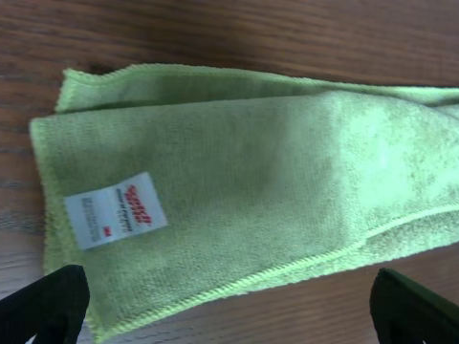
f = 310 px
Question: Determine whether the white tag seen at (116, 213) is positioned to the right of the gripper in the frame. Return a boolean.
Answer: False

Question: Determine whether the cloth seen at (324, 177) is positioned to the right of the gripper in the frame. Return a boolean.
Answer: True

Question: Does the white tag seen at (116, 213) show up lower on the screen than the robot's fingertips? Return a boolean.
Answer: False.

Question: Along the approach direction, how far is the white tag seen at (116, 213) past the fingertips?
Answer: 28 mm along the approach axis.

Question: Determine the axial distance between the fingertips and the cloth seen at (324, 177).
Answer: Around 73 mm to go.

